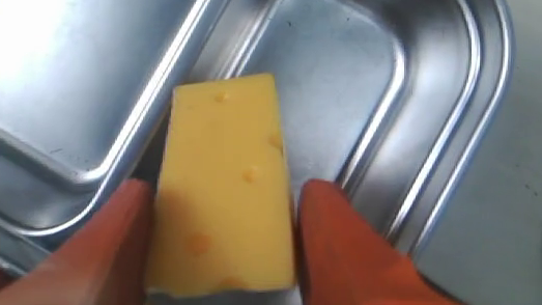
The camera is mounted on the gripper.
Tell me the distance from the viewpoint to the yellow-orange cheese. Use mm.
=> 105
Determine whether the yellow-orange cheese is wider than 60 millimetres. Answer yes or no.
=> No
